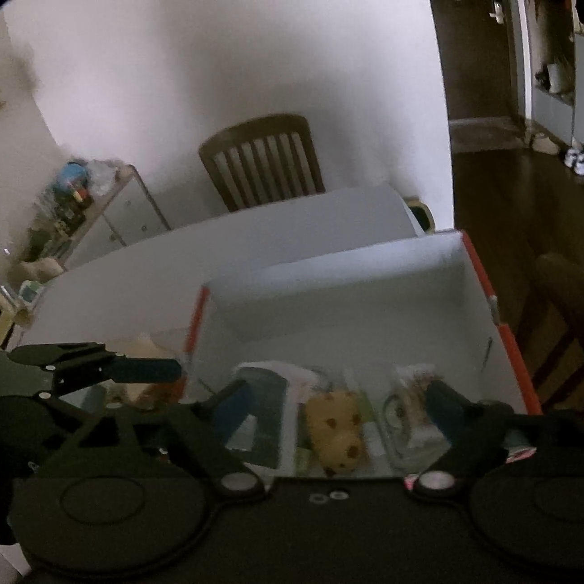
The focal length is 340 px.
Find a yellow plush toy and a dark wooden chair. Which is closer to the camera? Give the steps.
Yellow plush toy: at (336, 431), depth: about 27.4 cm
Dark wooden chair: at (262, 162), depth: about 120.4 cm
Depths: 27.4 < 120.4
Closer: yellow plush toy
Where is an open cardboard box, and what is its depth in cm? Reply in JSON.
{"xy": [347, 279], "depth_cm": 35.6}
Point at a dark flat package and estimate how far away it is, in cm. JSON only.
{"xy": [262, 418], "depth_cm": 29.4}
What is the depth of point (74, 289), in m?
0.69
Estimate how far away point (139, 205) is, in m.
1.21
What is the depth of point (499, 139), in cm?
215.8
